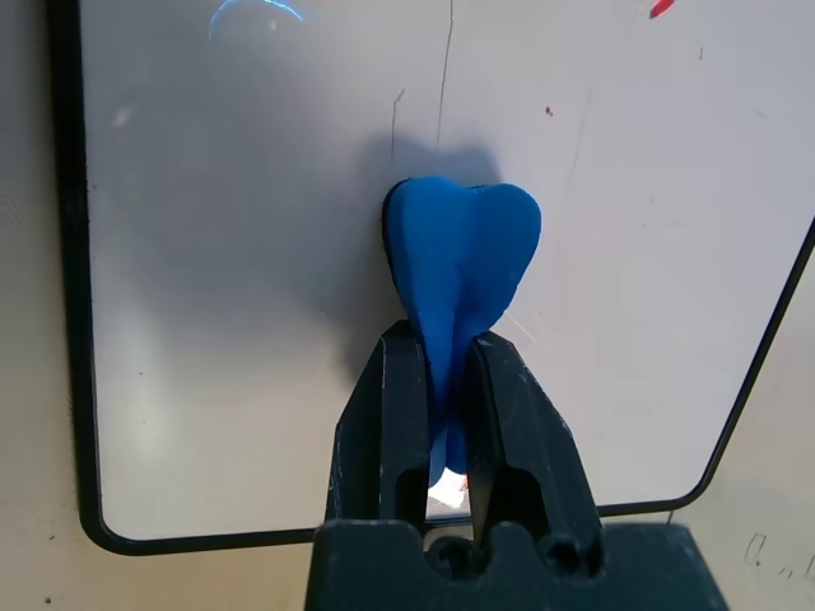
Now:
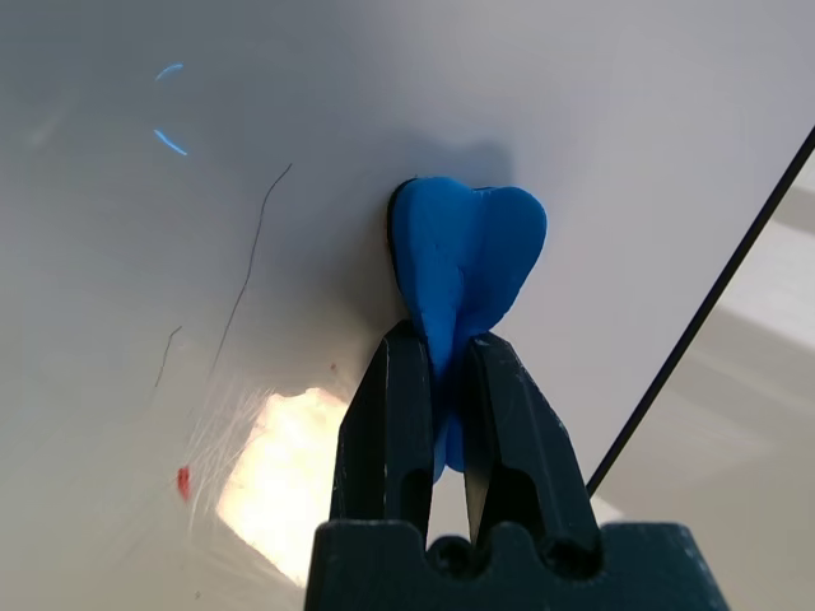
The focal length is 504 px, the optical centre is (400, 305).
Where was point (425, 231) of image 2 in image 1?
moved
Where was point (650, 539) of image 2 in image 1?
on the gripper
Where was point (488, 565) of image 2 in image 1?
on the gripper
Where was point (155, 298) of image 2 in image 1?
[387, 58]
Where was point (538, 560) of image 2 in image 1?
on the gripper
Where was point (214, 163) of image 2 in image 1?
out of view
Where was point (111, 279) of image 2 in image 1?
[350, 43]
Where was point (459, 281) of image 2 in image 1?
moved
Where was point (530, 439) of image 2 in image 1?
on the gripper
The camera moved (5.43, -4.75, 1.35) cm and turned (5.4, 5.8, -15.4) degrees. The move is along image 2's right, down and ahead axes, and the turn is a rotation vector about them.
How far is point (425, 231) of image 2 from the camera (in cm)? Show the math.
Match in image 1: it moved, so can't triangulate
Depth ≈ 11.1 cm
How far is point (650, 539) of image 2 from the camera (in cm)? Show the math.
Match in image 1: it moves with the camera, so can't triangulate
Depth ≈ 6.7 cm
